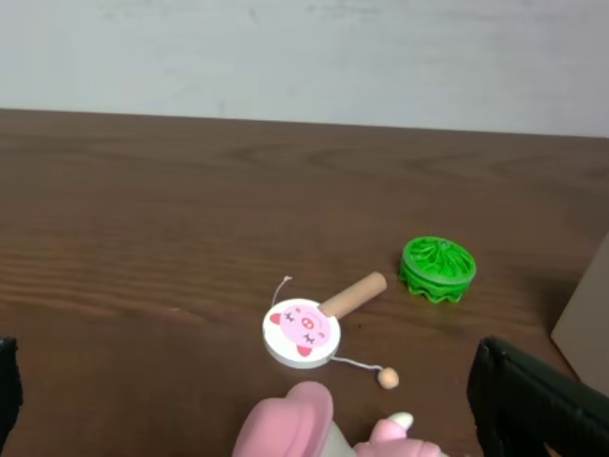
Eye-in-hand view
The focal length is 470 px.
(1) Suppose the pink toy at (287, 430) gets carried past the green disc at (440, 266) to its far side. Would it go right or left across the image?
Solution: right
(2) Measured horizontally, which is nearer the left border of the photo: the pink toy at (287, 430) or the green disc at (440, 266)?
Solution: the pink toy
